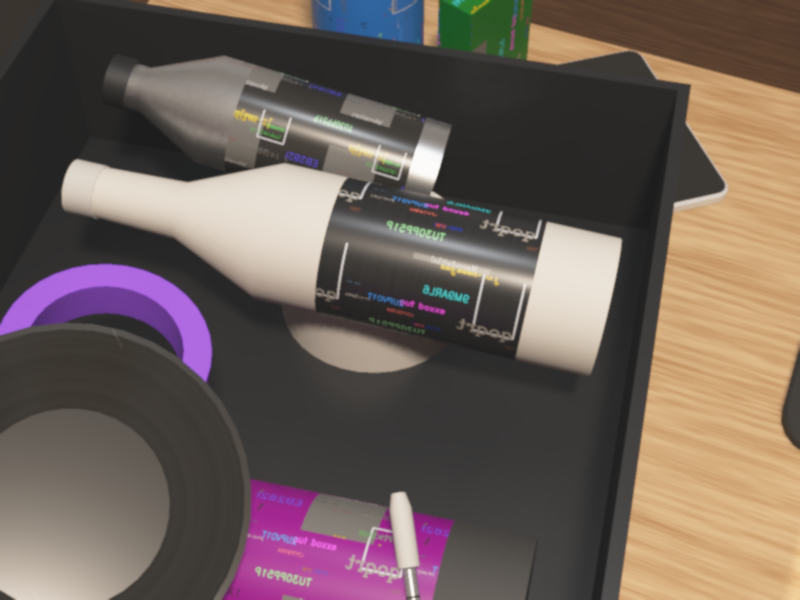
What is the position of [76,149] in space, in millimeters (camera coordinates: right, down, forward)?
(-219, -102, 885)

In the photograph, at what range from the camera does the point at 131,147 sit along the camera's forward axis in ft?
2.941

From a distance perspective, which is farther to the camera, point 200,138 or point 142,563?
point 200,138

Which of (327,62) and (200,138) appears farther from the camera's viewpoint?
(327,62)

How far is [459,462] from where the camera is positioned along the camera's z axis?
0.728 meters

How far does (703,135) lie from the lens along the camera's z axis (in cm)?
90.8

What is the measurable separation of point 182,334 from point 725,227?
15.11 inches

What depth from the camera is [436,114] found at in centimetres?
81.3

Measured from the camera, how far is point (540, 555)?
2.264 feet

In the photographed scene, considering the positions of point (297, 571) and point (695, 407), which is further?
point (695, 407)

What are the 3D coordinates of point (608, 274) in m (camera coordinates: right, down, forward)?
(0.106, -0.013, 0.665)

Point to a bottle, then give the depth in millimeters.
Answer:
(277, 121), 731 millimeters

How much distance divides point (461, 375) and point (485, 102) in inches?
6.62

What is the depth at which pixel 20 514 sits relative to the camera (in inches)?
22.98

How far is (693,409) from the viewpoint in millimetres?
755

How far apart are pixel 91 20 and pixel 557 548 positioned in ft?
1.425

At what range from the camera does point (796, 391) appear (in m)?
0.751

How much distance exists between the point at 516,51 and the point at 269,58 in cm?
20.6
